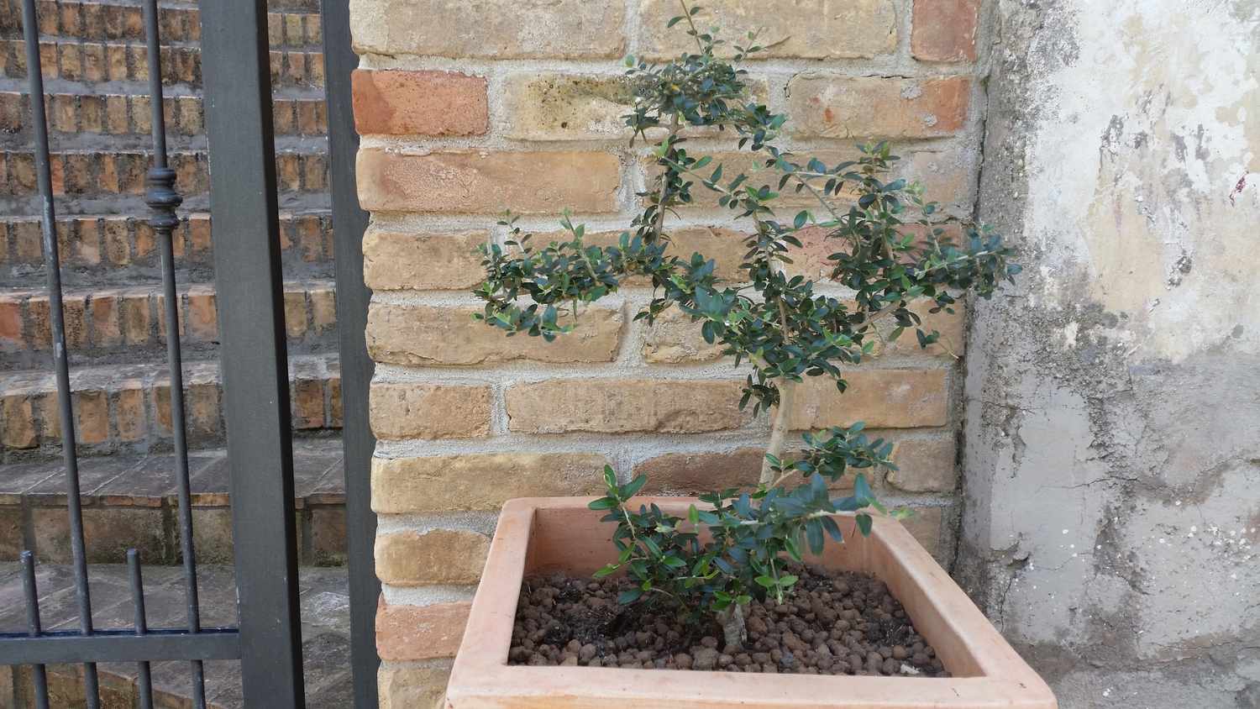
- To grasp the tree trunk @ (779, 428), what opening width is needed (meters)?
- I'd put it at 0.014 m.
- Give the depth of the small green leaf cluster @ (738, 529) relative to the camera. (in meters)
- That's 0.956 m.
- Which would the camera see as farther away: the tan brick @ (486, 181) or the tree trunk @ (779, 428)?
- The tan brick is the more distant one.
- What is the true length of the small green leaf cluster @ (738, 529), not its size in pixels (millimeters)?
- Looks like 250 mm.
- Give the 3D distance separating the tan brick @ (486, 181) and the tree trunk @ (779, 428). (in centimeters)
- Around 38.4 cm.
